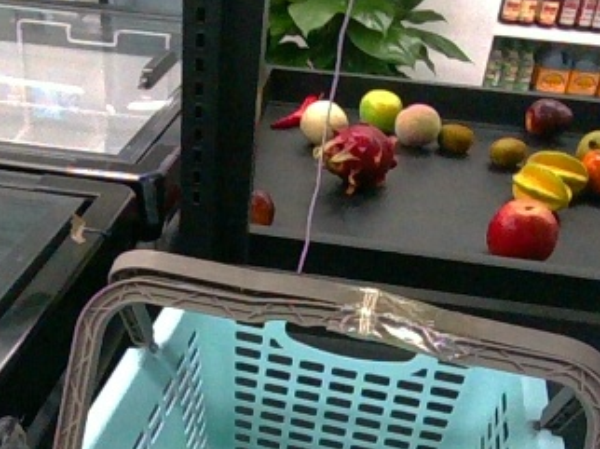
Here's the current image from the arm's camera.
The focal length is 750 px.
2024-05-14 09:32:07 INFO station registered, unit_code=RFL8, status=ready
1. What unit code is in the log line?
RFL8
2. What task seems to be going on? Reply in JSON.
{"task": "seems to be shopping for or picking fruit from a shelf, with a basket in front"}
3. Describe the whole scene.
A plastic basket with a grey-brown handle stands in front of a black shelf with assorted fruit spread across it. Black-framed units with glassy tops are on the left. Green leaves and shelves of packaged goods can be seen in the background.
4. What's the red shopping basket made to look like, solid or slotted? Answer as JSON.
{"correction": "the basket is light blue, not red", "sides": "slotted"}
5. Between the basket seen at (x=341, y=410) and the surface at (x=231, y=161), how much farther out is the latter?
roughly 20.9 cm
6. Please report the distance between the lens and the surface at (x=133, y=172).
roughly 87.4 cm
